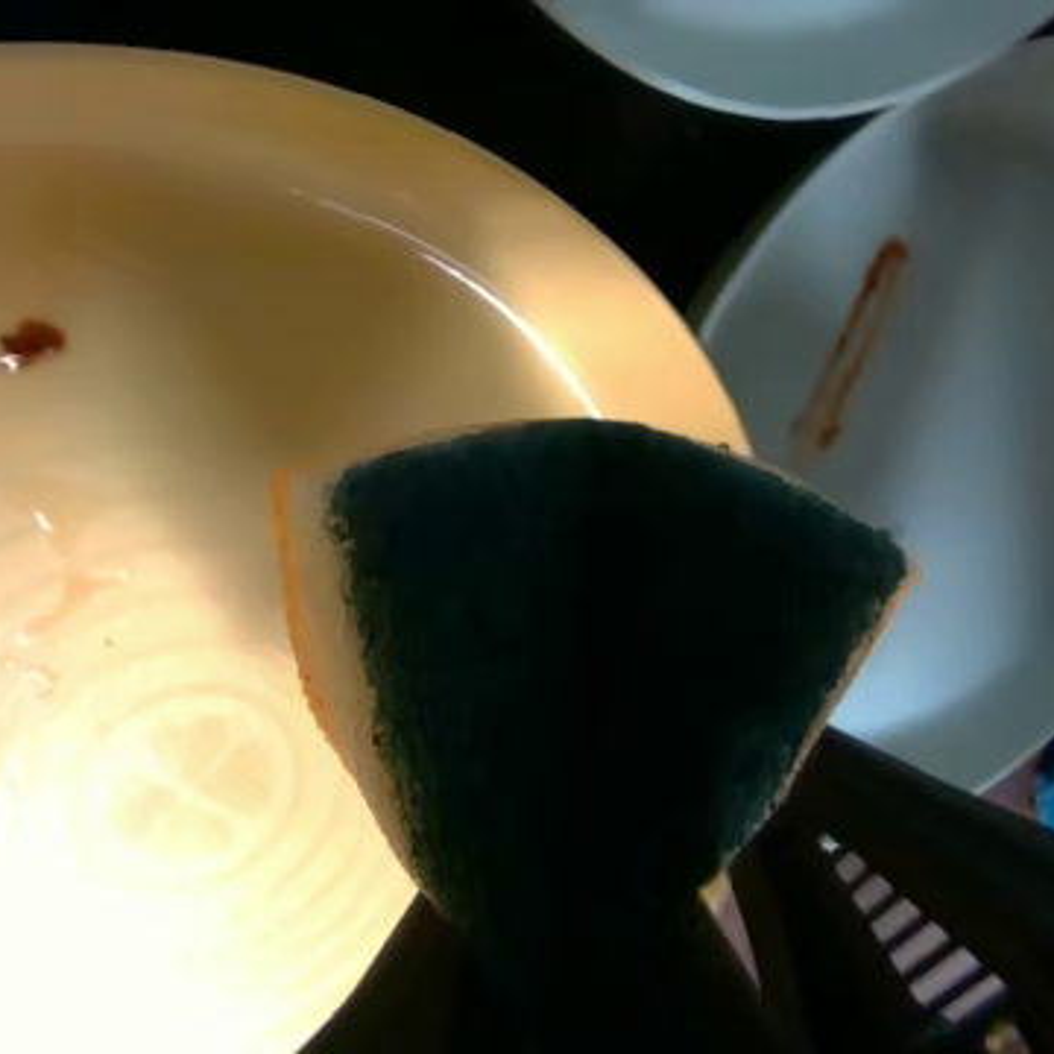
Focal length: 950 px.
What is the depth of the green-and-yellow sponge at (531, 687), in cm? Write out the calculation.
Physical size ≈ 3.9 cm
Opposite edges: (441, 917), (635, 425)
Size in pixels = √((635 - 441)² + (917 - 425)²) = 529 px
Distance from the camera = focal length · physical size / size in pixels = 950 · 3.9 / 529 = 7.0 cm
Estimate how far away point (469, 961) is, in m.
0.07
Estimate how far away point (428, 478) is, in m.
0.07
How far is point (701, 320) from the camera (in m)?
0.16
